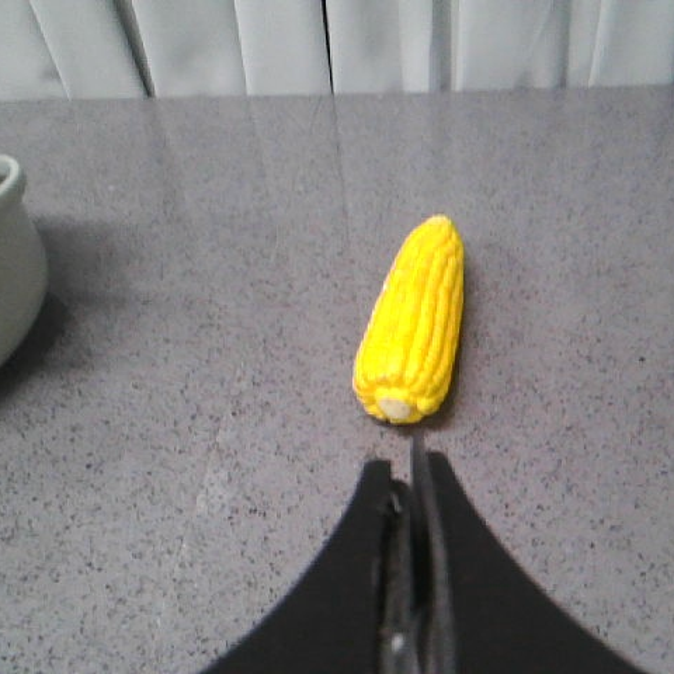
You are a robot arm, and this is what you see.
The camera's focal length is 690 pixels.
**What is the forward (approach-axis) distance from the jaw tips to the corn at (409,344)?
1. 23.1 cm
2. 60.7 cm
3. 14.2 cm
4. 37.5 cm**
1.

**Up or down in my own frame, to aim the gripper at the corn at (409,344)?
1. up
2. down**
2.

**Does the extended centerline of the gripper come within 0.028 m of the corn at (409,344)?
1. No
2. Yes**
1.

